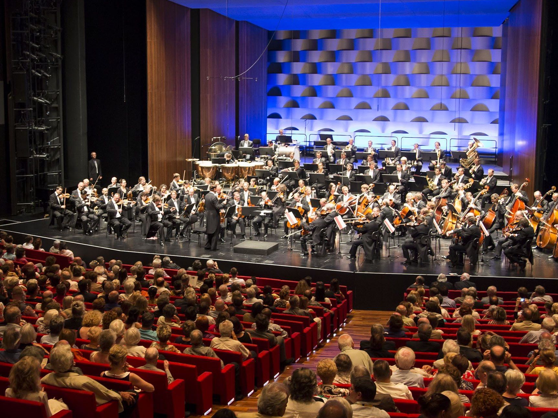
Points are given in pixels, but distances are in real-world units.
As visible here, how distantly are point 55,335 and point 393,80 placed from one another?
883 inches

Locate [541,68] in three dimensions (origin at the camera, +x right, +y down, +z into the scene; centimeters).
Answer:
(560, -302, 1665)

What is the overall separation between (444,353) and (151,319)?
2.43 meters

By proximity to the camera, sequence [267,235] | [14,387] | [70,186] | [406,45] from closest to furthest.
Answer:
[14,387] → [267,235] → [70,186] → [406,45]

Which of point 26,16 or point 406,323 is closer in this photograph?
point 406,323

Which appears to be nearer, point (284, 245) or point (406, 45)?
point (284, 245)

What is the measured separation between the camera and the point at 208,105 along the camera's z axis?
22.8m

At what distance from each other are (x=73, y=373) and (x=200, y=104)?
18.0 metres

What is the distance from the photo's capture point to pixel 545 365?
5.40 metres

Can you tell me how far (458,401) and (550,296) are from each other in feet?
20.8

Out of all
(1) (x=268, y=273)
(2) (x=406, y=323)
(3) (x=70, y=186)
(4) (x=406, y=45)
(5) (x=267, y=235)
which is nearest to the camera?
(2) (x=406, y=323)

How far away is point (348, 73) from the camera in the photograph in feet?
89.4

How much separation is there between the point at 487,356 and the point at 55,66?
14.5m

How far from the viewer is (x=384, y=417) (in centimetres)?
424

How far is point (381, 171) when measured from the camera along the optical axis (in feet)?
61.8

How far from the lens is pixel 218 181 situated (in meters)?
20.1

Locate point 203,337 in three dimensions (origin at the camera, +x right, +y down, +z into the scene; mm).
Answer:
(-682, 1165, 6787)

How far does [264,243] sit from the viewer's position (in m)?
14.1

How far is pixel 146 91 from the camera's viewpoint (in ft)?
63.6

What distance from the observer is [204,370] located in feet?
19.8

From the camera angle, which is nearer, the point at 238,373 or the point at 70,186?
the point at 238,373

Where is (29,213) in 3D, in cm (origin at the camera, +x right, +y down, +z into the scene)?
(-574, 11, 1700)

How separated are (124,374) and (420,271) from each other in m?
7.77
